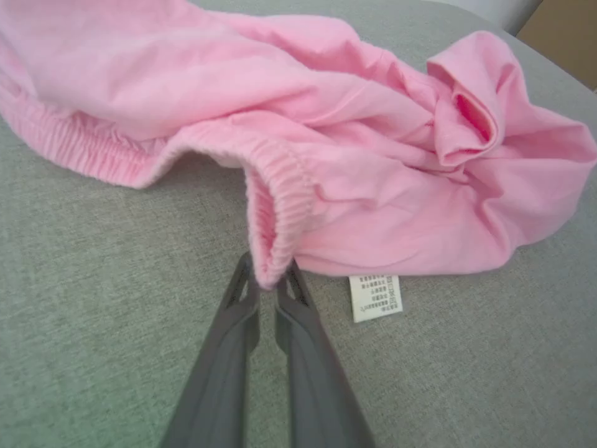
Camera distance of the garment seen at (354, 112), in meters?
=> 0.130
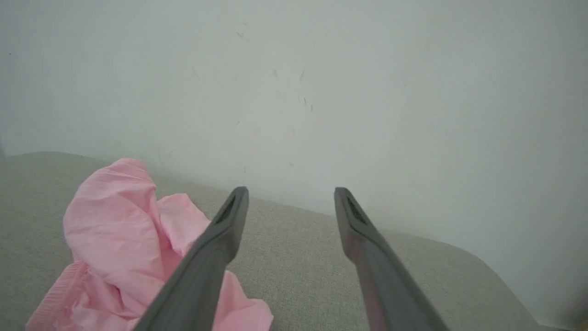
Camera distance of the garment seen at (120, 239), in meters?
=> 0.241
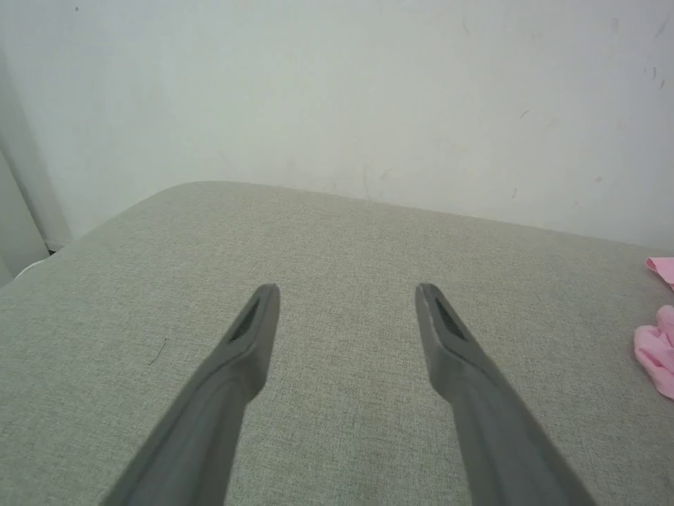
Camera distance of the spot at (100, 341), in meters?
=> 0.250
